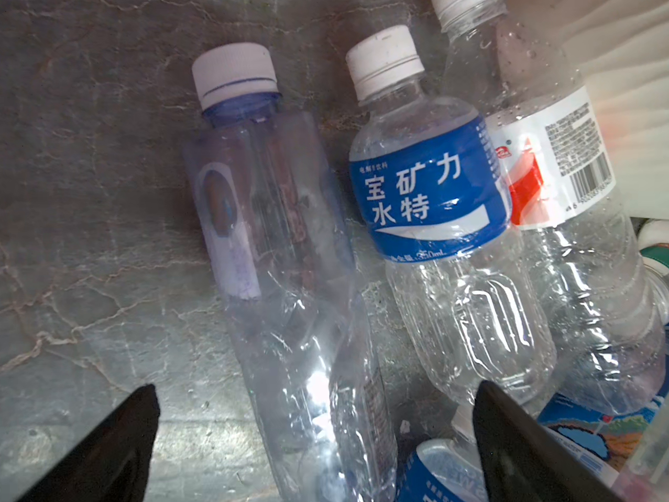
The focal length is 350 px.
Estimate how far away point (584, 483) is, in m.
0.062
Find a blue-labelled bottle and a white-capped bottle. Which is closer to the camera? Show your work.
Blue-labelled bottle: pixel (429, 185), depth: about 13.8 cm
White-capped bottle: pixel (510, 74), depth: about 15.9 cm
Comparison: 13.8 < 15.9
Answer: blue-labelled bottle
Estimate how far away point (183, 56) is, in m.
0.164
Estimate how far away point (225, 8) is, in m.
0.171
